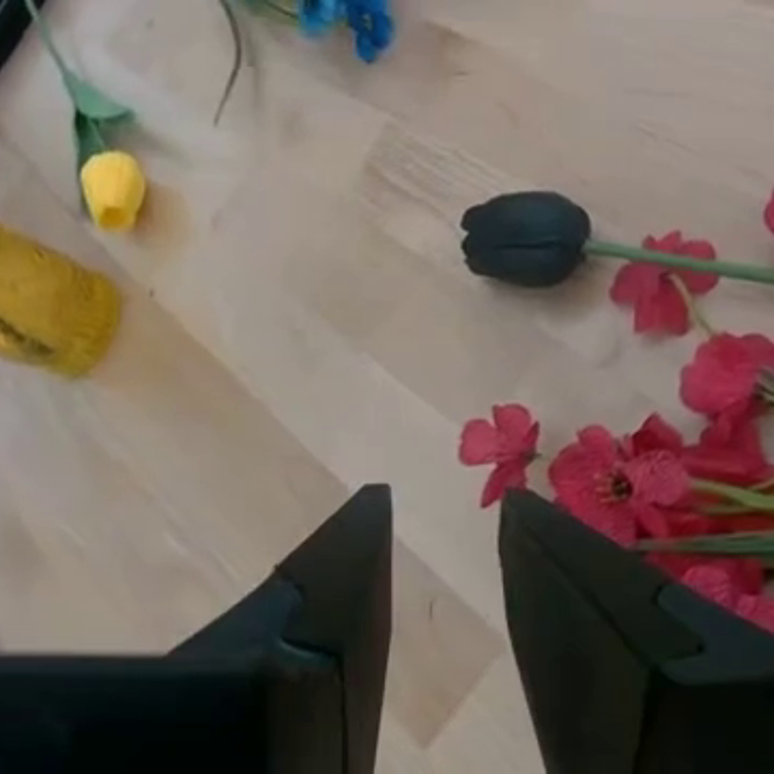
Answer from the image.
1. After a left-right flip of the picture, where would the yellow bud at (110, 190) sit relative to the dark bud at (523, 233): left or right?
Right
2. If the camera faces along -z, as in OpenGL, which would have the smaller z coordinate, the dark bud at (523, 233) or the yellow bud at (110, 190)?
The yellow bud
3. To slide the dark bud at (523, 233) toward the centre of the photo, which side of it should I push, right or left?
Right
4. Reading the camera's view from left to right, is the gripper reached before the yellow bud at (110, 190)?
No
